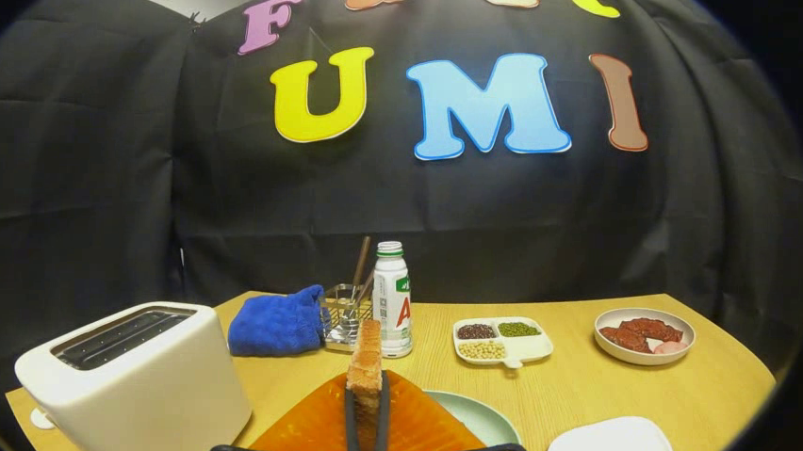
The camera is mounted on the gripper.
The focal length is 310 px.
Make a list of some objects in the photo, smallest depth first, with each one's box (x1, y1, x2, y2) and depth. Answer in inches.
light green plate: [425, 390, 521, 446], 9.7 in
white divided plate: [452, 316, 553, 368], 16.6 in
white bottle: [372, 241, 413, 358], 17.3 in
blue cloth: [228, 285, 324, 356], 18.4 in
metal wire basket: [320, 283, 372, 352], 18.7 in
blue letter M: [406, 54, 571, 160], 21.9 in
yellow letter U: [270, 47, 374, 142], 29.4 in

